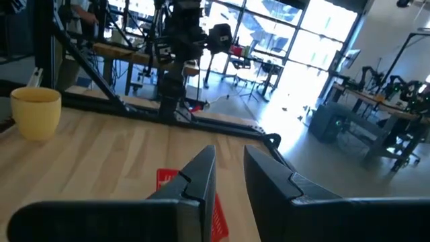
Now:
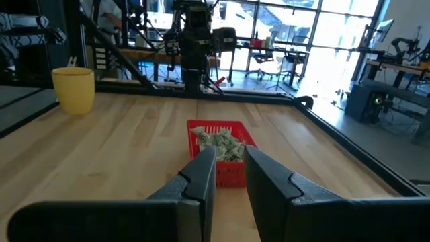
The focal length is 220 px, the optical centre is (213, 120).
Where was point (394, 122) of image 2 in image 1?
[349, 144]
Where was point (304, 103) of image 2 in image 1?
[272, 140]
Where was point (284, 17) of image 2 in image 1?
[265, 25]
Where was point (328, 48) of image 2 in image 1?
[301, 64]
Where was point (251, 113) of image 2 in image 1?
[221, 150]
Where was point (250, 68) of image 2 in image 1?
[227, 72]
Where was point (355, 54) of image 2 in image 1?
[324, 72]
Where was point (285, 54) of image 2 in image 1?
[262, 65]
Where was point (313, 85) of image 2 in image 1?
[284, 98]
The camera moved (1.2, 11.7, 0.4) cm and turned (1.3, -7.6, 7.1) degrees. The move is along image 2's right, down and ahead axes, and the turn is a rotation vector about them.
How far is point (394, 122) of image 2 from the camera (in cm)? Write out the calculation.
Match in image 1: (349, 144)
Lens distortion: small
With the camera's turn undone = (349, 144) rotated by (-1.3, 7.6, -7.1) degrees = (396, 131)
Disparity in y = 131 − 122 = 9 px, too small to triangulate
Estimated depth ≈ 309.8 cm
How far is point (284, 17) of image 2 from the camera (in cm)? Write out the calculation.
Match in image 1: (265, 25)
Lens distortion: small
With the camera's turn undone = (265, 25) rotated by (-1.3, 7.6, -7.1) degrees = (284, 20)
Disparity in y = 20 − 17 = 3 px, too small to triangulate
Estimated depth ≈ 425.5 cm
